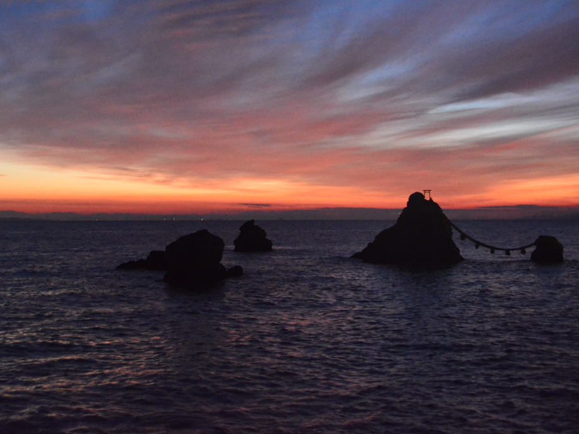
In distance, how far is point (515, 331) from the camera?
25384mm

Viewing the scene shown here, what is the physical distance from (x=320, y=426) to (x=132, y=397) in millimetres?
6970

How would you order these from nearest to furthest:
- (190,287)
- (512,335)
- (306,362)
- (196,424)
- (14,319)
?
1. (196,424)
2. (306,362)
3. (512,335)
4. (14,319)
5. (190,287)

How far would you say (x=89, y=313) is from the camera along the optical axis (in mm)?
31829

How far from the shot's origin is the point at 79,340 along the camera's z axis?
946 inches

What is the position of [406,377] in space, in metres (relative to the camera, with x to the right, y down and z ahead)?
(4.72, 6.49, 17.65)

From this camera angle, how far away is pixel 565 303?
1351 inches

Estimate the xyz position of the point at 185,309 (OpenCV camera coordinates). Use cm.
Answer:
(-779, 700, 3315)

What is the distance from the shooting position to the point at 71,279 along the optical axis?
5106cm

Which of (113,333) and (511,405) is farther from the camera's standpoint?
(113,333)

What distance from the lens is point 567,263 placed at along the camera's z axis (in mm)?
63863

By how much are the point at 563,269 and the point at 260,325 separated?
47955mm

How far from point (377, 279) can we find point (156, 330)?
96.2ft

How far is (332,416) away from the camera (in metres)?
14.1

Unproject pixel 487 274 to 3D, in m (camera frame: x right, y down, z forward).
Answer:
(24.67, 7.14, 54.35)

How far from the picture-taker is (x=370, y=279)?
162 ft

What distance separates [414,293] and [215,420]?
28898mm

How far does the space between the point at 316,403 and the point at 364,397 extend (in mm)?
1808

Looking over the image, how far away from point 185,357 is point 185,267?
27.4m

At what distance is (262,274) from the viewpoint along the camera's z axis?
184 feet

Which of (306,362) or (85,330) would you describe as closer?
(306,362)

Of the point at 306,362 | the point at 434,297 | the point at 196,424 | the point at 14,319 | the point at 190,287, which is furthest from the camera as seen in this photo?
the point at 190,287
